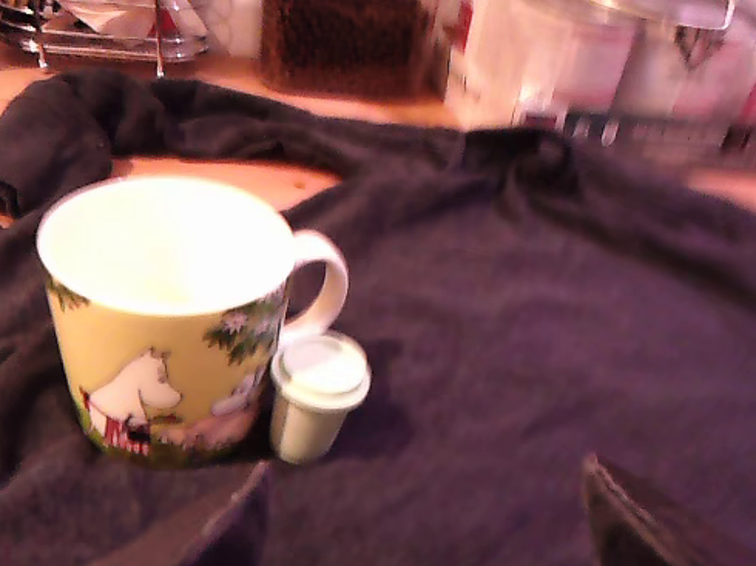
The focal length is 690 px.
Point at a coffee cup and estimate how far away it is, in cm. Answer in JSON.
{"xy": [170, 270], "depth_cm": 27.5}
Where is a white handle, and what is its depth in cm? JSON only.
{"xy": [315, 247], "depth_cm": 27.5}
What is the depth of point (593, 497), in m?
0.122
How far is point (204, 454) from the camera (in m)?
0.259
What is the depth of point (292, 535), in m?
0.240
